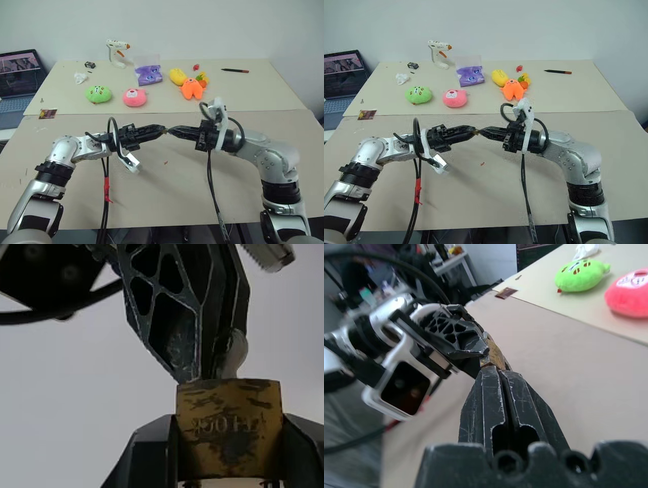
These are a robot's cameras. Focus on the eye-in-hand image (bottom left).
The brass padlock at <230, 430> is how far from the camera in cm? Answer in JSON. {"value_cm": 9.2}
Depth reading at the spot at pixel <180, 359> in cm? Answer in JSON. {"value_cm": 10.8}
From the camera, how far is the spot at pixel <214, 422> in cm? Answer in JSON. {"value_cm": 9.3}
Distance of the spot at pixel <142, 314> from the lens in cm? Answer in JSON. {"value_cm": 11.3}
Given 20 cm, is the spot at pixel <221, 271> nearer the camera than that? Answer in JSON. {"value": true}
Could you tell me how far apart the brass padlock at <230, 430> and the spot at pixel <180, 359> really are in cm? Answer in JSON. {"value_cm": 2.4}
